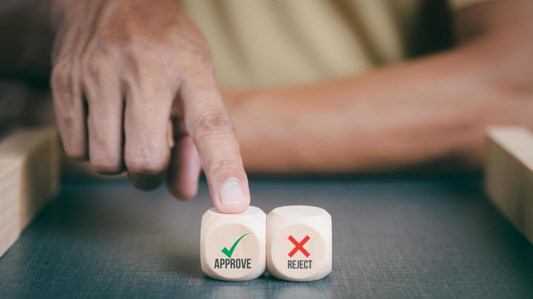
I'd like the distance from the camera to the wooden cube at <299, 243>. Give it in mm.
287
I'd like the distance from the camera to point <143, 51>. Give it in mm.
345
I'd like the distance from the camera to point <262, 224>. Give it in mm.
291
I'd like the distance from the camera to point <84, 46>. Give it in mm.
366
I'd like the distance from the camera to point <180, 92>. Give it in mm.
337
